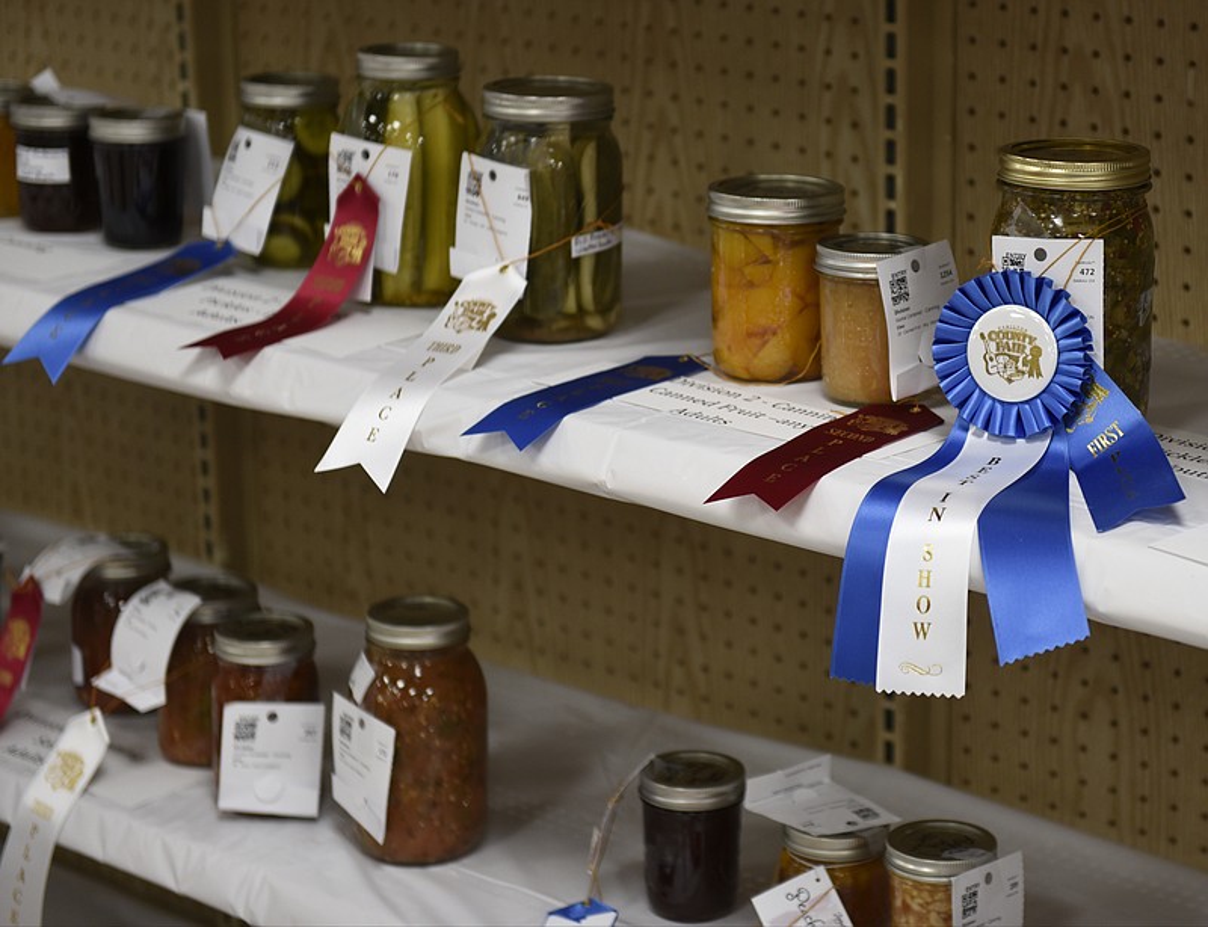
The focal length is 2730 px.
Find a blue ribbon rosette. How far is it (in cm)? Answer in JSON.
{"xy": [994, 494], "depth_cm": 159.4}
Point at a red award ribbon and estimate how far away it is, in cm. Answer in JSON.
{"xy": [823, 452], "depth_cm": 168.5}
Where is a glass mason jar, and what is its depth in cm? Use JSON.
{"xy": [1093, 212], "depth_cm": 164.4}
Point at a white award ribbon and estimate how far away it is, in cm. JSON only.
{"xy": [941, 563], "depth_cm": 158.1}
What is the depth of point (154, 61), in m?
2.537
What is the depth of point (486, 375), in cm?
186.8
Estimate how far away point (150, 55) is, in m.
2.540
